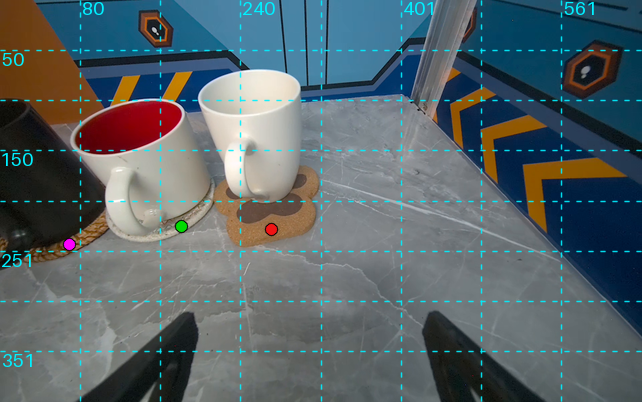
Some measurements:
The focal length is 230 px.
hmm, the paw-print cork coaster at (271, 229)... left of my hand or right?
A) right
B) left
B) left
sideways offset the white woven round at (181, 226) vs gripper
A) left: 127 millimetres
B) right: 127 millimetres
A) left: 127 millimetres
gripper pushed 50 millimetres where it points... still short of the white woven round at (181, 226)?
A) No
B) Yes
B) Yes
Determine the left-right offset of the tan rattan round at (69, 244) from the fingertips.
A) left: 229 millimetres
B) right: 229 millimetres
A) left: 229 millimetres
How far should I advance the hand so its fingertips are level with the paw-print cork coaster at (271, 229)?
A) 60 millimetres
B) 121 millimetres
B) 121 millimetres
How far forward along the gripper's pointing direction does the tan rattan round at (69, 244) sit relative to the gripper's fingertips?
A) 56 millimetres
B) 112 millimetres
B) 112 millimetres
